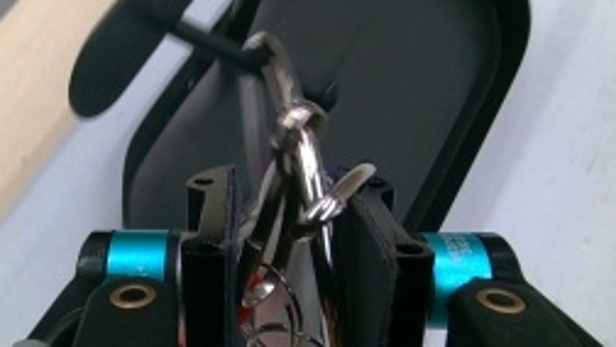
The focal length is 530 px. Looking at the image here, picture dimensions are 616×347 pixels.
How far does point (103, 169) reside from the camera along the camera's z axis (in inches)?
10.69

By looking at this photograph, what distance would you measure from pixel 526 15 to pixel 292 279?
281mm

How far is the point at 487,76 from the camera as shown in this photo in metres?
0.34

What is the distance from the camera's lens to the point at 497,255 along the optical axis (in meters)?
0.09

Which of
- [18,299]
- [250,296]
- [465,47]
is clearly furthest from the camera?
[465,47]

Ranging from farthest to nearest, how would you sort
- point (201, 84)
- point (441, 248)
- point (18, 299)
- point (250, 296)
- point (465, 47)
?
point (465, 47)
point (201, 84)
point (18, 299)
point (250, 296)
point (441, 248)

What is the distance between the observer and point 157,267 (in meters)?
0.08

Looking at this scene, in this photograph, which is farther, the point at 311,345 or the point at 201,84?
the point at 201,84

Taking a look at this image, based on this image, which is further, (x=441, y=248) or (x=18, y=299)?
(x=18, y=299)

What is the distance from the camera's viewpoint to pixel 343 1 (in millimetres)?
334

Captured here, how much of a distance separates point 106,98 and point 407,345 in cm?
7.2

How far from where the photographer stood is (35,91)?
0.29 meters

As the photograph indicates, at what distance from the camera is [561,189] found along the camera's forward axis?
33.2 cm

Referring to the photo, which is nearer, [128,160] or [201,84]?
[128,160]

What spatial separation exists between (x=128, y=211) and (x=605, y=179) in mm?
278

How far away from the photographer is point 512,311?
0.07 metres

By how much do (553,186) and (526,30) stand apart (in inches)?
3.62

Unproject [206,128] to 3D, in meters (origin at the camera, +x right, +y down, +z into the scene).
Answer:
(-0.057, -0.025, 0.289)

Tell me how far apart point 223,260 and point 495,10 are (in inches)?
12.62

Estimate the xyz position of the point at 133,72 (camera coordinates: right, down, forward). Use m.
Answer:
(-0.037, -0.021, 0.108)

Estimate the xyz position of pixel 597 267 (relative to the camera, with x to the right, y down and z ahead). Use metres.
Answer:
(0.161, 0.054, 0.322)

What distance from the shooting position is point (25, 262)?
0.25 metres

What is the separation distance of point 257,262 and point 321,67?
0.744 feet
